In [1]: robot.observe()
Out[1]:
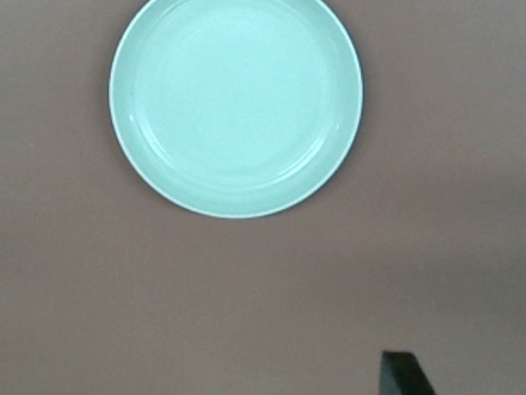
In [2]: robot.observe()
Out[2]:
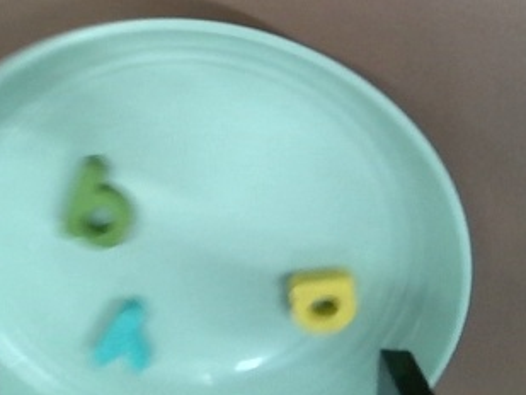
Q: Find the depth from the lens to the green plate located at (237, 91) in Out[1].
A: Approximately 529 millimeters.
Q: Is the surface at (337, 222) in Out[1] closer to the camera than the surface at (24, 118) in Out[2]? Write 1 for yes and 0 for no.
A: 0
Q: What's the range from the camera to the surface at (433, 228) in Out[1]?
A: Approximately 566 millimeters.
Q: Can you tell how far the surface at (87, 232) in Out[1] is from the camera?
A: Approximately 565 millimeters.
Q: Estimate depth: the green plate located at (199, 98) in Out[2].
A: Approximately 221 millimeters.
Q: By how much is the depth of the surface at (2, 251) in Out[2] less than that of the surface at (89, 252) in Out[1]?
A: 321 millimeters.
